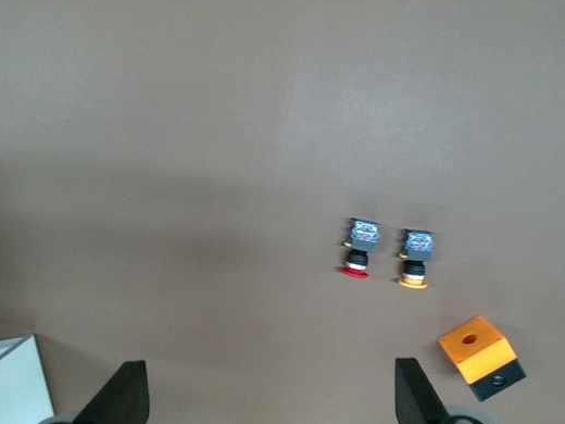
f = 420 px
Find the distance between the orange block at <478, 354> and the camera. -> 0.529 meters
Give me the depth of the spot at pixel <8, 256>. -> 0.602 meters
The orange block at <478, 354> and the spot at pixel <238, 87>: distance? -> 0.469 meters
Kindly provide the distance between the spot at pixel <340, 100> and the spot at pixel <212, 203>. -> 0.223 meters
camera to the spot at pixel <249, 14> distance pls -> 0.544 meters
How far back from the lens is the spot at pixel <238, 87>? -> 0.560 meters
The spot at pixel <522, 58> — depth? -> 0.542 meters
